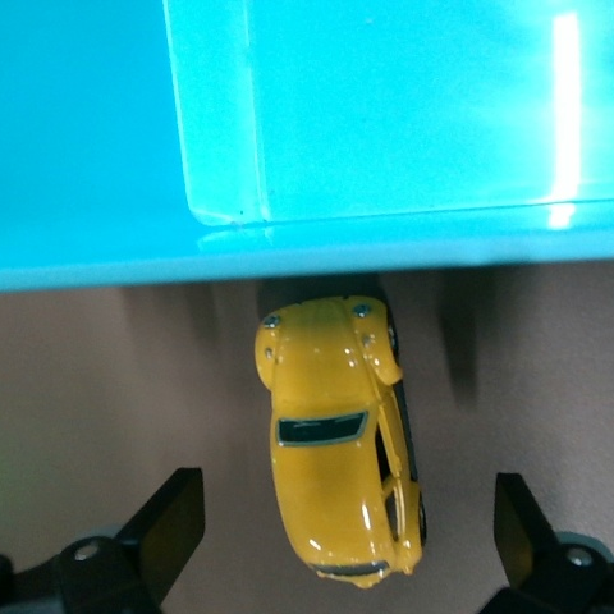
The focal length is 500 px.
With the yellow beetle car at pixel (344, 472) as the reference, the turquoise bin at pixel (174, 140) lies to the left in the picture.
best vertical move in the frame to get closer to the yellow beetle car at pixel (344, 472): up
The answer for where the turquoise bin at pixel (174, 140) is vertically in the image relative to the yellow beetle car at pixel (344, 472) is up.
